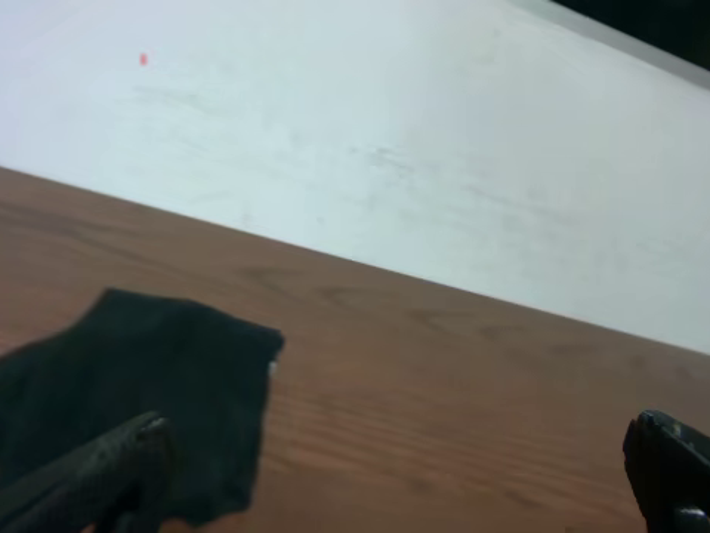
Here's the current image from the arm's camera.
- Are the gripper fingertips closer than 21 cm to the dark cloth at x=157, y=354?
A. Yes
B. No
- B
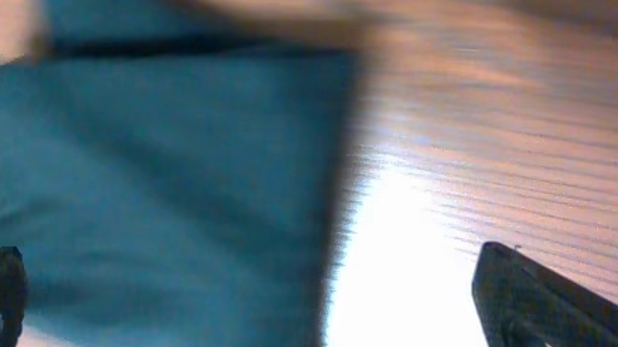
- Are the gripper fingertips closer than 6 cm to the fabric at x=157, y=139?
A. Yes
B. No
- B
